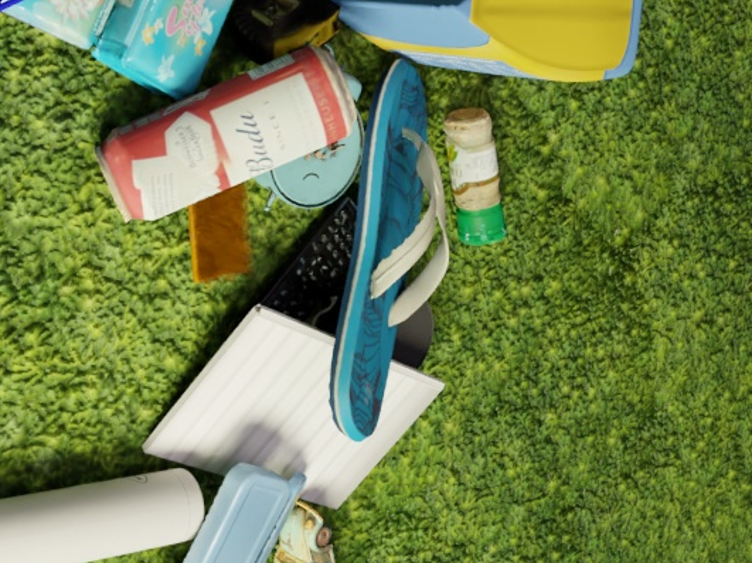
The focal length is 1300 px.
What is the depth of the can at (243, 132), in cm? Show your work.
Edge pixels: (107, 187), (346, 83)
Actual span ≈ 17.4 cm
Span in pixels = √((346 - 107)² + (187 - 83)²) = 261 px
Distance from the camera = focal length · actual span / span in pixels = 1300 · 17.4 / 261 = 86.7 cm
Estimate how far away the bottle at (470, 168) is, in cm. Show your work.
Edge pixels: (466, 107), (483, 245)
Actual span ≈ 11.4 cm
Span in pixels = √((483 - 466)² + (245 - 107)²) = 139 px
Distance from the camera = focal length · actual span / span in pixels = 1300 · 11.4 / 139 = 106.6 cm
